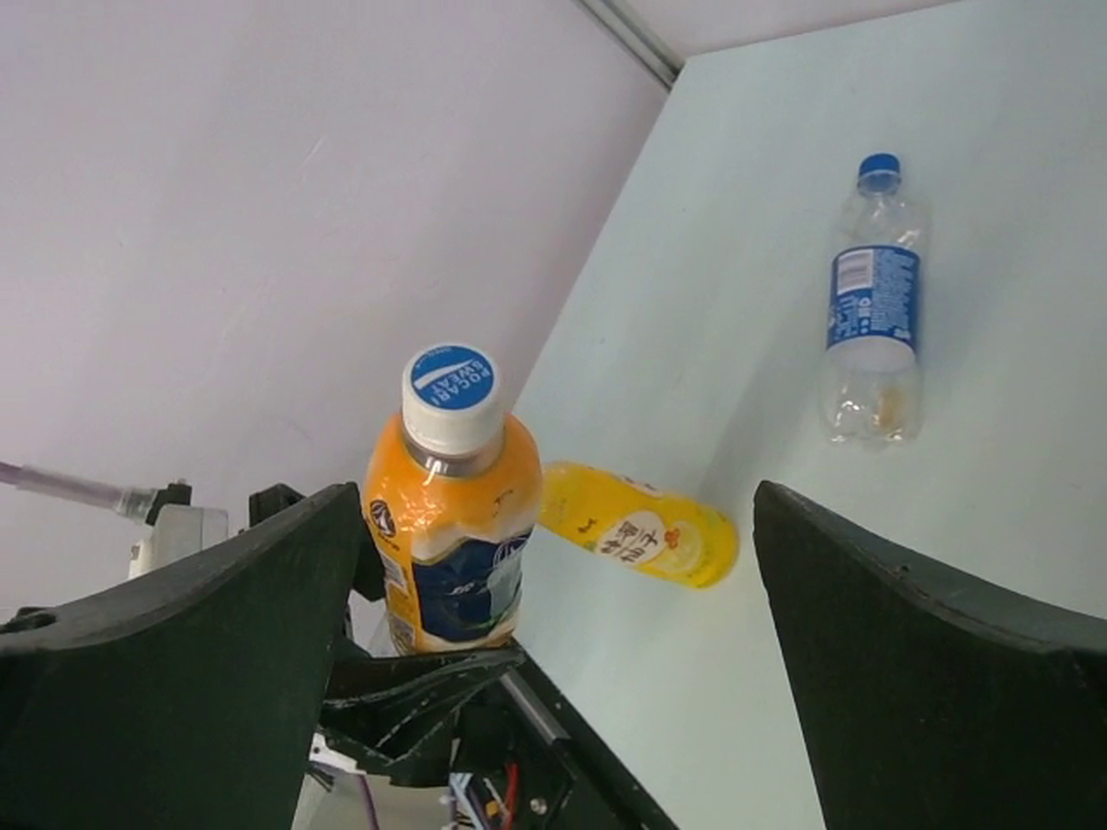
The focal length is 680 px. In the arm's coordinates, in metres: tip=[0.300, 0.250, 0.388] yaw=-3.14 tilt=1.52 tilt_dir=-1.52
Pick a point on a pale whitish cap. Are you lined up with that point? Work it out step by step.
Pale whitish cap: pixel (452, 405)
Spot straight below the gripper: (1068, 724)
Gap right in the picture ~ -0.038 m
Gap up in the picture ~ 0.042 m
Picture right, in the arm's axes = (cos(yaw), sin(yaw)) = (cos(-3.14), sin(-3.14)) = (-1.000, -0.002)
Picture up, in the arm's axes = (-sin(yaw), cos(yaw)) = (0.002, -1.000)
Move = gap right * picture right + gap up * picture up = -0.038 * (-1.000, -0.002) + 0.042 * (0.002, -1.000) = (0.038, -0.042) m
New position = tip + move = (0.300, 0.250) + (0.038, -0.042) = (0.338, 0.208) m
Distance to move = sqrt(0.038**2 + (-0.042)**2) = 0.057 m
Lined up (within 0.02 m)? 0.057 >= 0.02, so no
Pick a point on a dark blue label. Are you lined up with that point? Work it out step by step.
Dark blue label: pixel (874, 280)
Spot straight below the gripper: (1068, 724)
Gap right in the picture ~ 0.005 m (measured in the arm's xy plane; from this camera angle, the point appears left of the landing spot)
Gap up in the picture ~ 0.280 m
Picture right, in the arm's axes = (cos(yaw), sin(yaw)) = (cos(-3.14), sin(-3.14)) = (-1.000, -0.002)
Picture up, in the arm's axes = (-sin(yaw), cos(yaw)) = (0.002, -1.000)
Move = gap right * picture right + gap up * picture up = 0.005 * (-1.000, -0.002) + 0.280 * (0.002, -1.000) = (-0.004, -0.280) m
New position = tip + move = (0.300, 0.250) + (-0.004, -0.280) = (0.296, -0.030) m
Distance to move = sqrt((-0.004)**2 + (-0.280)**2) = 0.280 m
Lined up (within 0.02 m)? 0.280 >= 0.02, so no
